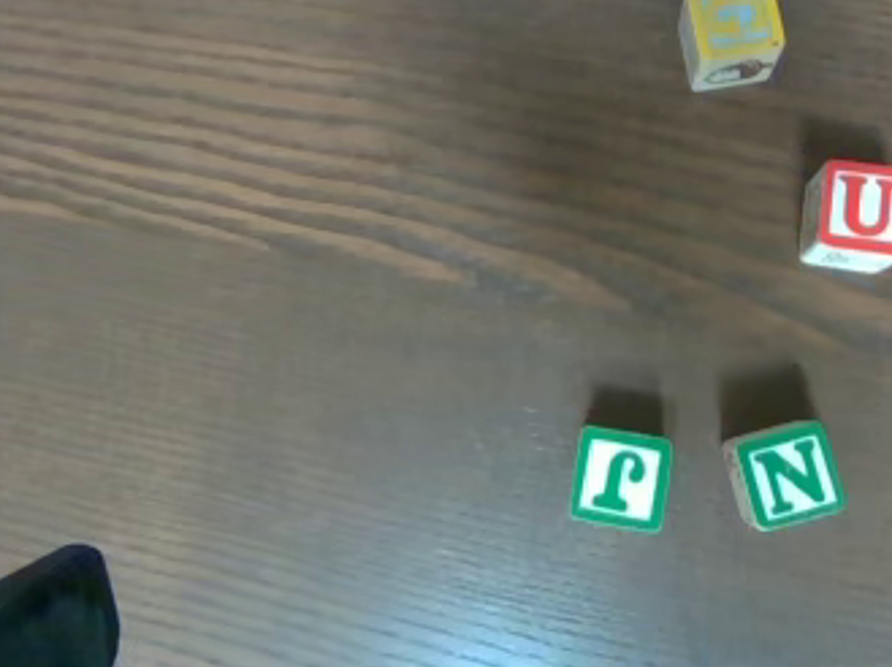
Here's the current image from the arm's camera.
If someone viewed this photo upside down, would the yellow-faced cube seen at x=730, y=14 look higher than the green-edged cube seen at x=622, y=459 to them?
no

If the robot was trying to centre the yellow-faced cube seen at x=730, y=14, did its aim overshoot to the right?
no

